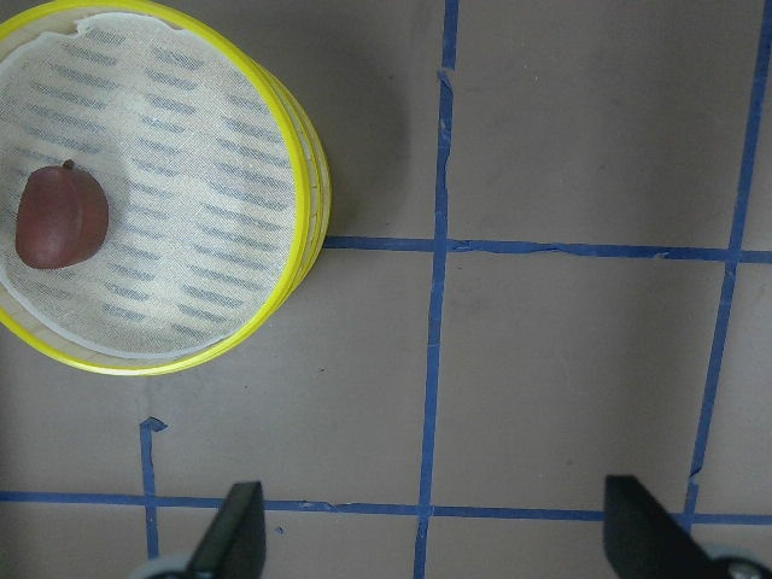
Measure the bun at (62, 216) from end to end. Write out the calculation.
True size ≈ 6.6 cm
Endpoints: (59, 268), (66, 162)
Size in pixels = √((66 - 59)² + (268 - 162)²) = 106 px
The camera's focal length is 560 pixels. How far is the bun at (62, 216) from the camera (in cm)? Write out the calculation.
Distance from the camera = focal length × true size / size in pixels = 560 × 6.6 / 106 = 34.9 cm
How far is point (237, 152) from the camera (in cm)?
34.8
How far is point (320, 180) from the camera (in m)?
0.375
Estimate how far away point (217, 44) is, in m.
0.297
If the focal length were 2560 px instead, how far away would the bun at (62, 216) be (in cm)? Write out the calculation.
Distance from the camera = focal length × true size / size in pixels = 2560 × 6.6 / 106 = 159.4 cm
